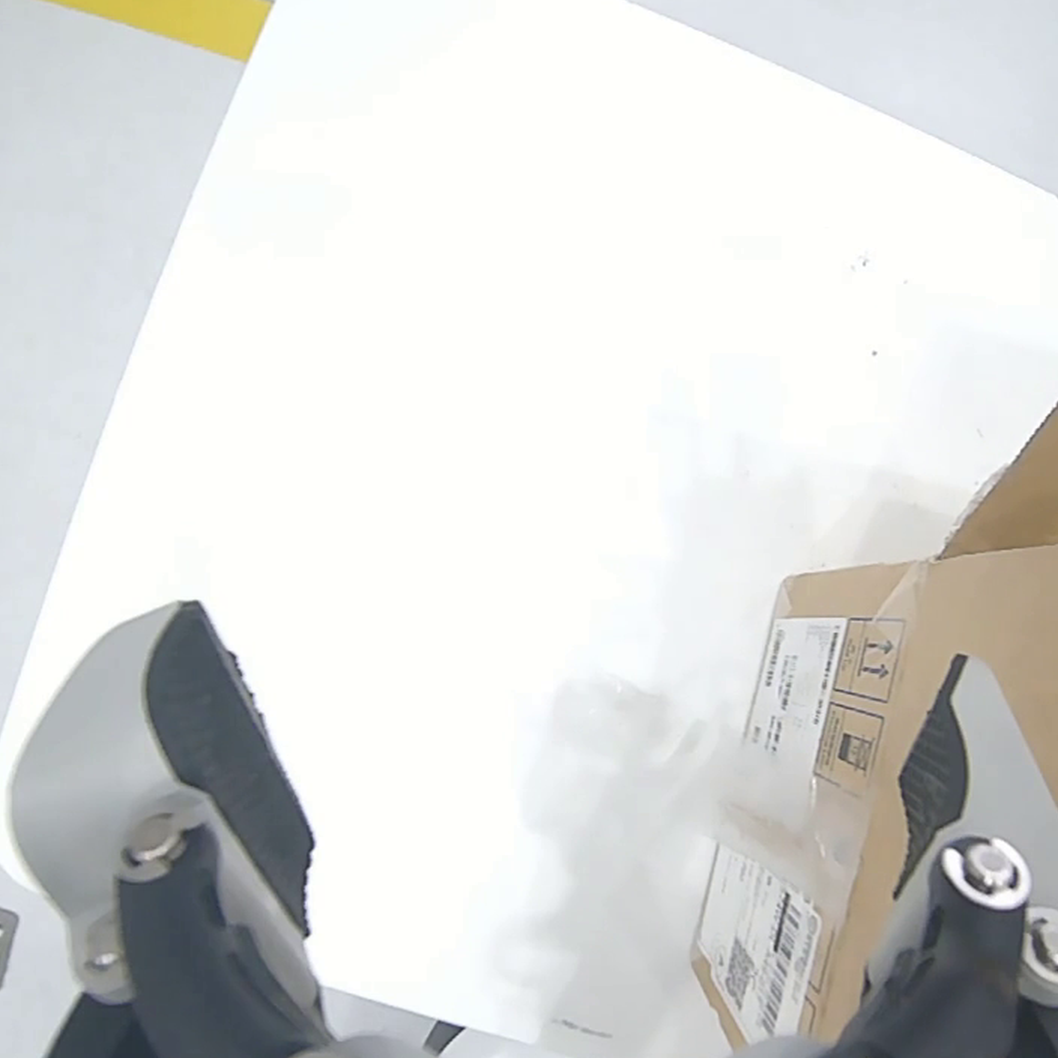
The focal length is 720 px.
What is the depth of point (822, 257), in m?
0.42
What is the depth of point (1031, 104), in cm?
106.9
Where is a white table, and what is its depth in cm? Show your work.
Position in the image: (433, 355)
Edges: (346, 991), (748, 56)
Apparent size = √((748 - 346)² + (991 - 56)²) = 1018 px
Physical size ≈ 59.7 cm
Depth = focal length × physical size / apparent size = 720 × 59.7 / 1018 = 42.2 cm
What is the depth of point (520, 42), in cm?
40.2
